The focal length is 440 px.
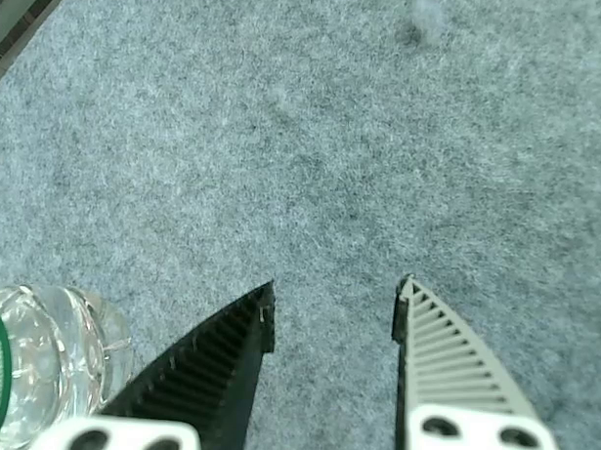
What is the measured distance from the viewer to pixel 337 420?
6.45 inches

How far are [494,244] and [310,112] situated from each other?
0.295ft

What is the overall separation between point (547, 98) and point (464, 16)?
0.149ft

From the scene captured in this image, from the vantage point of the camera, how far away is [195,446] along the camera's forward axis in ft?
0.23

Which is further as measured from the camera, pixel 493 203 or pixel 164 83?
pixel 164 83

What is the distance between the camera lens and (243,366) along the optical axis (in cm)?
10.0

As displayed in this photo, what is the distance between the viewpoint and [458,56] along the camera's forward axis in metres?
0.17

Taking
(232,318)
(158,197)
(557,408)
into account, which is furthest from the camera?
(158,197)

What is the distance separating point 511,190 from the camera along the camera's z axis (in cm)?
15.7

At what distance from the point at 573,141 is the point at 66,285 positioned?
224mm

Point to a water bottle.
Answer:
(35, 354)

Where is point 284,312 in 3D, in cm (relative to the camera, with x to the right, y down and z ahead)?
(-0.6, 3.5, 17.7)

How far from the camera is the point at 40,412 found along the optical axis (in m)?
0.15

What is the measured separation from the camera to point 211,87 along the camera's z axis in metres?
0.21

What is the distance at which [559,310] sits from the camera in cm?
14.6

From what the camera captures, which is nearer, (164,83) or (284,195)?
(284,195)

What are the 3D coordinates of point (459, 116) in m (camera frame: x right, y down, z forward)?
(0.060, -0.041, 0.167)

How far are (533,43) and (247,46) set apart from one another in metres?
0.12
